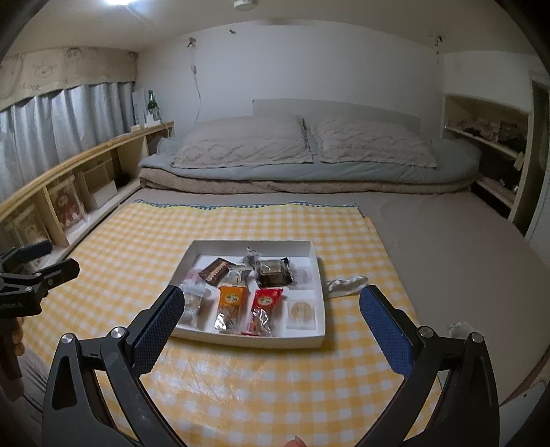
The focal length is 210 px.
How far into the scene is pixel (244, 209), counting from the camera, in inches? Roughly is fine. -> approximately 28 in
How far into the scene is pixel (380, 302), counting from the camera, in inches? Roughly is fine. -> approximately 3 in
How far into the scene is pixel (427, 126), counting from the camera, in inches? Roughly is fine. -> approximately 41 in
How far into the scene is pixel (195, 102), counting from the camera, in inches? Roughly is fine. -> approximately 42 in
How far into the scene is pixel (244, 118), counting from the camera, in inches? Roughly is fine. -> approximately 42 in
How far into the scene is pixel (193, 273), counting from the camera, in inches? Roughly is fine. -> approximately 18 in
